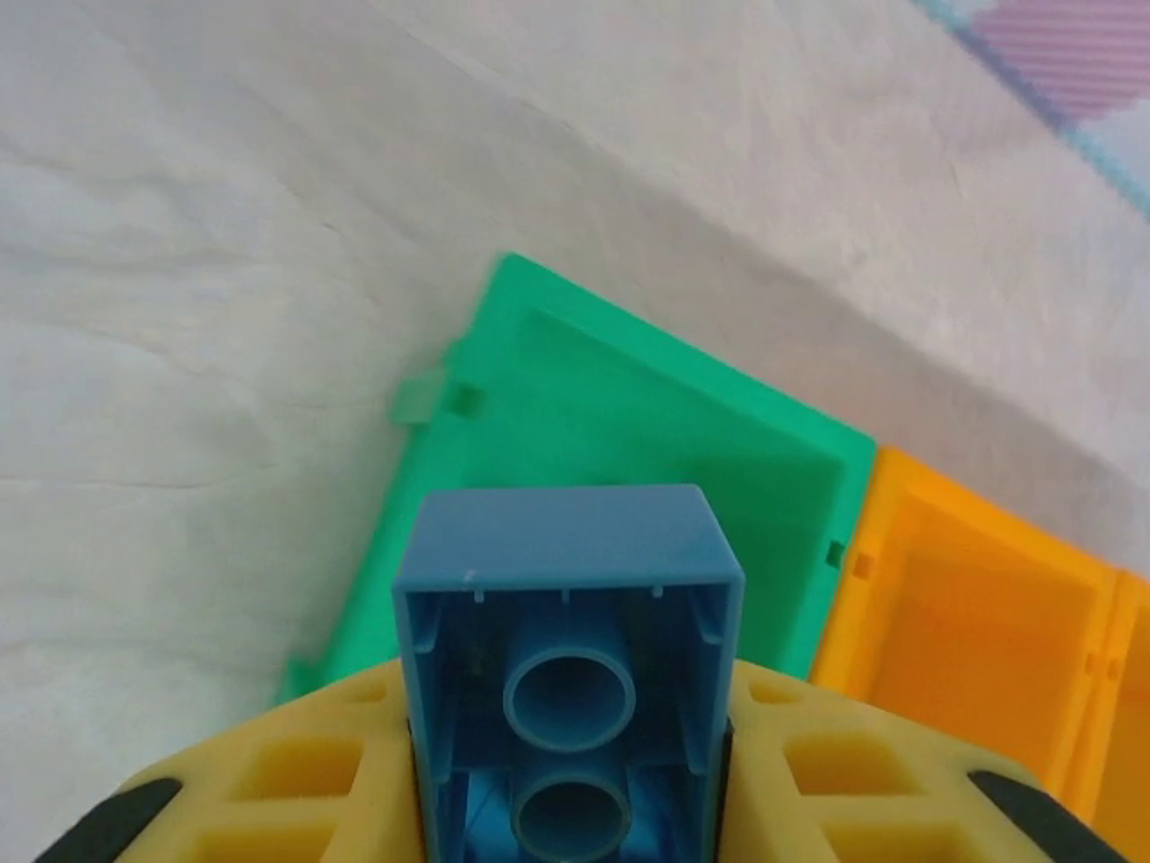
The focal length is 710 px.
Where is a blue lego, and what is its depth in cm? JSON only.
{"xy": [568, 615], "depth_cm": 7.4}
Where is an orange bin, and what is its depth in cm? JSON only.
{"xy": [967, 624], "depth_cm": 27.6}
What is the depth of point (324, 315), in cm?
21.7
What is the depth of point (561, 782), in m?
0.08
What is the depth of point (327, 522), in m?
0.22
